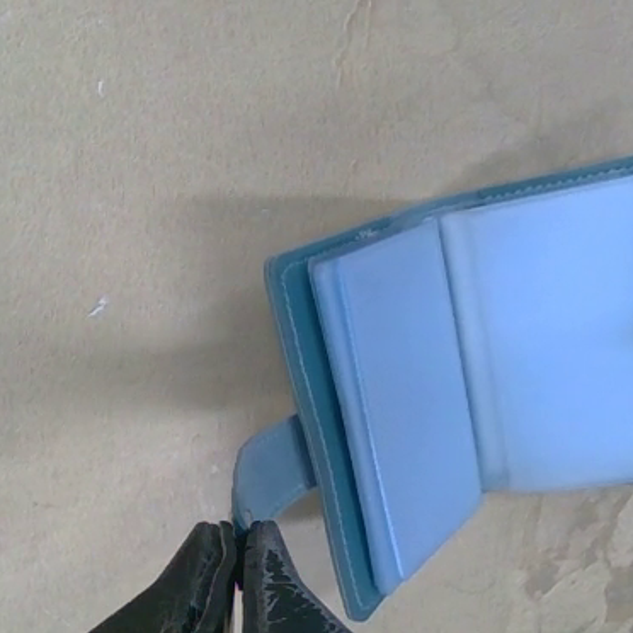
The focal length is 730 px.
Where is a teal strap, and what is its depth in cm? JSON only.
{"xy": [276, 473], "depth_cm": 18.0}
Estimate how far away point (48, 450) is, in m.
0.212
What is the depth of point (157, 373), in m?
0.217
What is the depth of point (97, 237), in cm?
20.3
